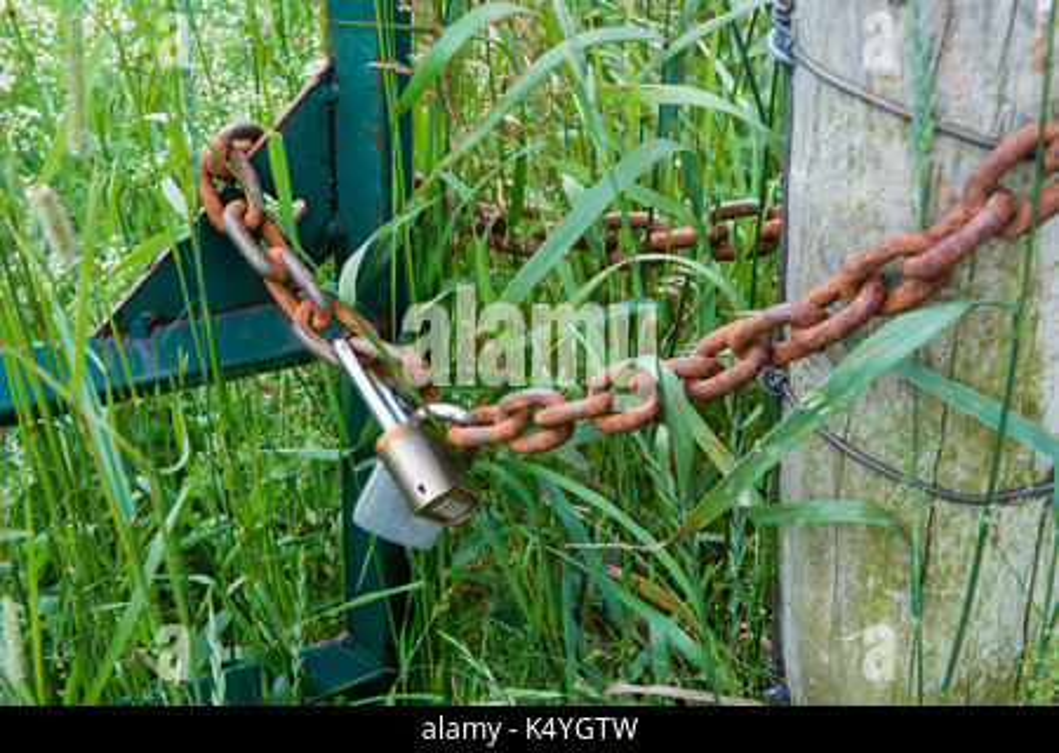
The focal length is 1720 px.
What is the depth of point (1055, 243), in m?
0.738
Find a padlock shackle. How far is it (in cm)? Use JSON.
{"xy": [368, 389], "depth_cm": 85.9}
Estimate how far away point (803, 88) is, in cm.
77.9
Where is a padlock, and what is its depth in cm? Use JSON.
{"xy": [413, 452], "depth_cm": 84.1}
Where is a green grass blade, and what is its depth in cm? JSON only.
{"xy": [827, 403], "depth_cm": 74.6}
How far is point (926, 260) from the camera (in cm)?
71.3
